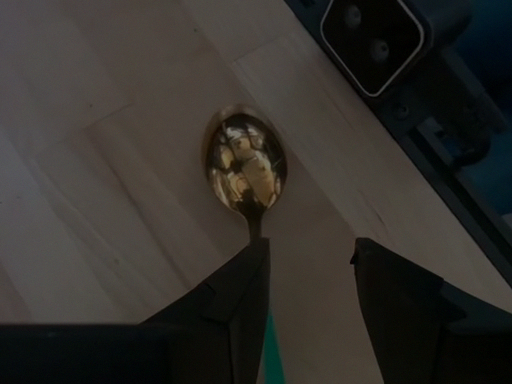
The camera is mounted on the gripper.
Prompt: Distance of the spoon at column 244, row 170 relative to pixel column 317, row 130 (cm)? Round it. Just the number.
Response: 4

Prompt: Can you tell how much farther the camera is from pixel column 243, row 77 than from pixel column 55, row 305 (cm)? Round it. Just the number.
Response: 3

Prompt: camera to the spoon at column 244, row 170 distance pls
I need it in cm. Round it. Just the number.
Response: 13

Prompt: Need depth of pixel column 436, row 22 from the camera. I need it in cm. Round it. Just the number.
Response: 11

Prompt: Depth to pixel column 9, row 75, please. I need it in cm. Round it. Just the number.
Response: 15

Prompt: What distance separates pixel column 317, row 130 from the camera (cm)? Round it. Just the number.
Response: 15

